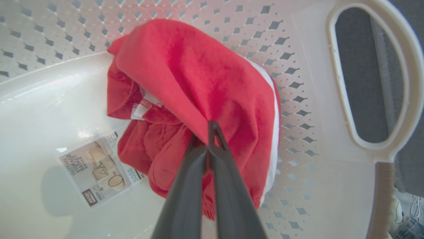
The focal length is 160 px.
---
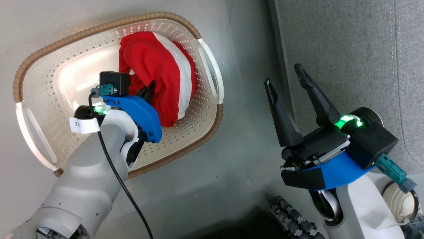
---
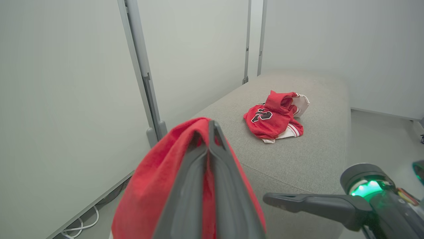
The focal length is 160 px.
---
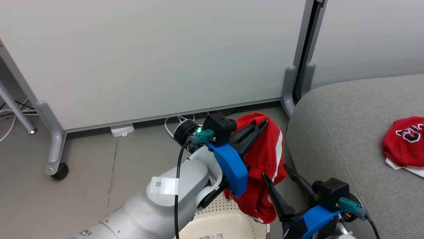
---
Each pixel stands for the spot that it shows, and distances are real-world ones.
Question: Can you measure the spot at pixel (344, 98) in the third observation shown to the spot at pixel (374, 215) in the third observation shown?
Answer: Close to 84.7 centimeters.

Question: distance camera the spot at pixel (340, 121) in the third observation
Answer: The spot at pixel (340, 121) in the third observation sits about 57.3 centimeters away.

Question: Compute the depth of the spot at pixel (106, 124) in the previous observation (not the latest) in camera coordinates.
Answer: The camera is 62.7 centimeters from the spot at pixel (106, 124) in the previous observation (not the latest).

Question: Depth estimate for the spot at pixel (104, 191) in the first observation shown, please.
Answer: Roughly 15.9 centimeters.

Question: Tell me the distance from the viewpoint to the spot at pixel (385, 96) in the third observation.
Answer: Close to 107.7 centimeters.

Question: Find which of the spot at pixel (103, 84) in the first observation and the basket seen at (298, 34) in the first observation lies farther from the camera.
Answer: Probably the spot at pixel (103, 84) in the first observation.

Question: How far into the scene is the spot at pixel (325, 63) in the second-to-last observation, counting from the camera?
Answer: Depth: 117.8 centimeters.

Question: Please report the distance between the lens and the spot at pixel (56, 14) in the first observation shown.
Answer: I'd estimate 8.7 centimeters.

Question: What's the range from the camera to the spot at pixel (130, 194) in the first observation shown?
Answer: I'd say 16.8 centimeters.

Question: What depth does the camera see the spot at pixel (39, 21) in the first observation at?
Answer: It's about 8.5 centimeters away.

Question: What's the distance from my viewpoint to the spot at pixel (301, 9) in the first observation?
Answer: Close to 9.8 centimeters.

